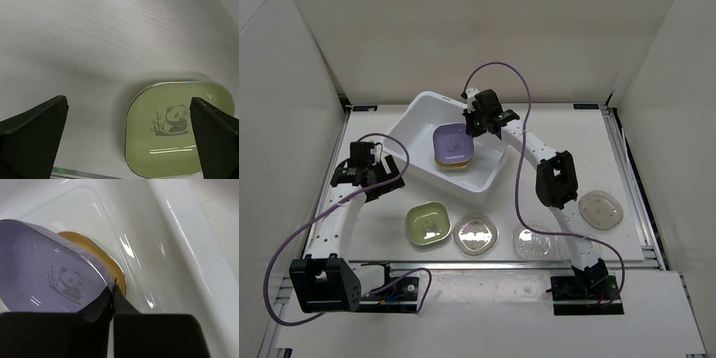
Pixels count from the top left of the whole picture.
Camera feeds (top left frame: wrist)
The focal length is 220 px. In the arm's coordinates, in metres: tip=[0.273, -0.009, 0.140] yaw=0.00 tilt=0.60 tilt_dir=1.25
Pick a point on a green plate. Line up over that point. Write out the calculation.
Green plate: at (177, 137)
Going straight down, the gripper lands at: (109, 57)
Error right in the picture ~ 0.095 m
Error up in the picture ~ -0.125 m
Picture right, in the arm's axes = (cos(yaw), sin(yaw)) = (cos(0.00), sin(0.00)) = (1.000, 0.000)
Picture up, in the arm's axes = (-sin(yaw), cos(yaw)) = (0.000, 1.000)
Move = error right * picture right + error up * picture up = 0.095 * (1.000, 0.000) + (-0.125) * (0.000, 1.000) = (0.095, -0.125) m
Target = tip + move = (0.273, -0.009) + (0.095, -0.125) = (0.368, -0.134) m
Length of the move = sqrt(0.095**2 + (-0.125)**2) = 0.157 m
Lined up before the move (within 0.02 m)? 0.157 >= 0.02, so no
